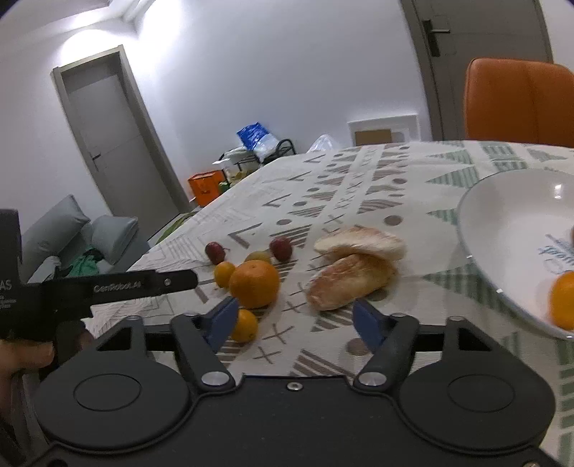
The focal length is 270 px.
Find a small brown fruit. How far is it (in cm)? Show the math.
Position in the image: (282, 248)
Opposite edges: (278, 237), (284, 261)
Span in the image = sqrt((284 - 278)**2 + (261 - 237)**2) = 25 px
True span ~ 2.5 cm
Distance = focal length * true span / span in the image = 270 * 2.5 / 25 = 27.0 cm
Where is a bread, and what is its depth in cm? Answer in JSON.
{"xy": [367, 240], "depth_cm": 20.9}
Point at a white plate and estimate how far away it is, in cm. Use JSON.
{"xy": [517, 216], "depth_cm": 18.6}
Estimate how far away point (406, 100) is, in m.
1.362
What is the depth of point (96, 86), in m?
1.785
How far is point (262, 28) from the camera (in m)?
1.444
